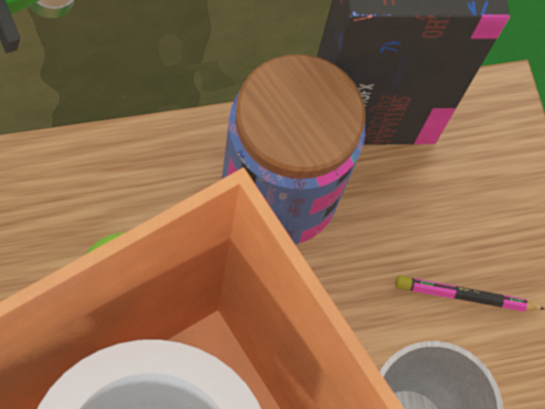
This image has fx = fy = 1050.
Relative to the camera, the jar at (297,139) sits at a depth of 581 mm.
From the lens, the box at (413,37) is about 586 mm away.
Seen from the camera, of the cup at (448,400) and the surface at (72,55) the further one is the surface at (72,55).
